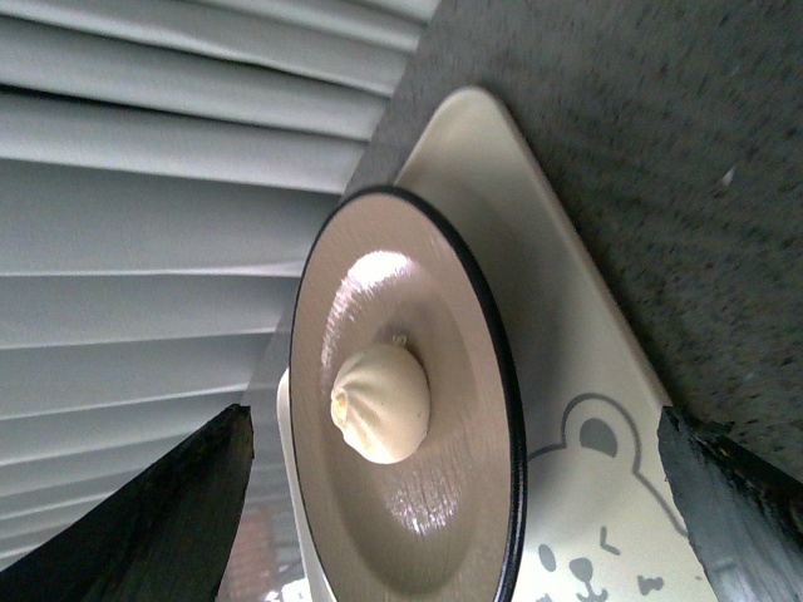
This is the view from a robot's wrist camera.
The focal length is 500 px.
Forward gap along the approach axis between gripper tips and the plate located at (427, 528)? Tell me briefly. About 7.5 centimetres, forward only.
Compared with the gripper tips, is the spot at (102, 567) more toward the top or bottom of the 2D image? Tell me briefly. The spot at (102, 567) is closer to the bottom edge than the gripper tips.
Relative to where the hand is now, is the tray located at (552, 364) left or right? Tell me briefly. Right, that's it.
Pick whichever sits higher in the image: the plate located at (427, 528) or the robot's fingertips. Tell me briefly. In the image, the robot's fingertips appear higher than the plate located at (427, 528).
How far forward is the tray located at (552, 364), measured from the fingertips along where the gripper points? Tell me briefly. Still 8.2 centimetres.
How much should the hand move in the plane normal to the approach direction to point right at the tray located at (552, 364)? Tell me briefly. You'd move 5.0 centimetres right and 4.7 centimetres down.
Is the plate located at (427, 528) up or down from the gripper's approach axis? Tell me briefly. It's down in the gripper's frame.
